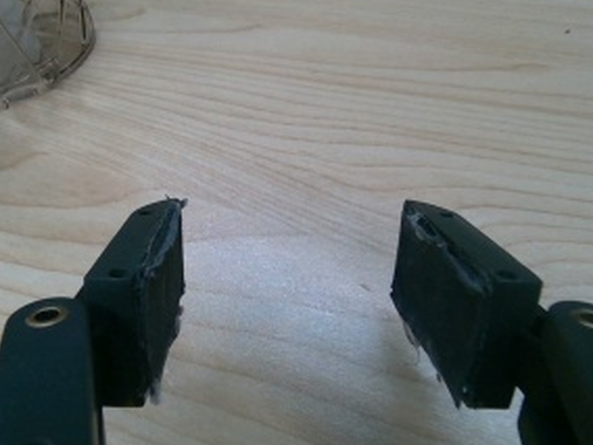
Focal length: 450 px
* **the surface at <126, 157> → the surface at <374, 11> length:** 4.9 in
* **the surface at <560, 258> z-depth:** 5.0 in
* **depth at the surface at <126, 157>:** 6.4 in
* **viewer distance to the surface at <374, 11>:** 7.9 in
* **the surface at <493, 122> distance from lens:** 6.2 in
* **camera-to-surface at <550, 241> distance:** 5.2 in
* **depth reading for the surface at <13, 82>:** 6.9 in
